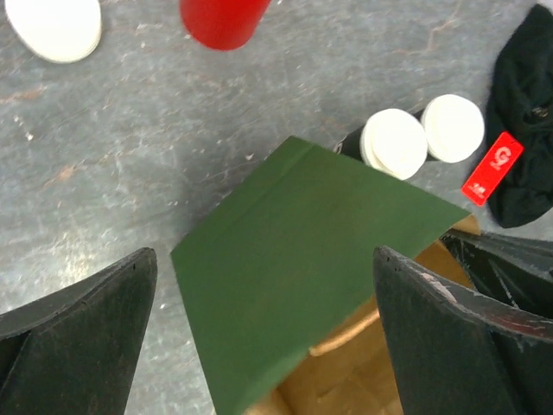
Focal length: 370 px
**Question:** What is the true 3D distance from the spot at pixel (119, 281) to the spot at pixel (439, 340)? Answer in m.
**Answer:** approx. 0.090 metres

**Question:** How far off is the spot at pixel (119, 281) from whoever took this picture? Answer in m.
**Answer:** approx. 0.111 metres

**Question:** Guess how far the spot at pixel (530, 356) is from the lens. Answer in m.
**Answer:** approx. 0.061 metres

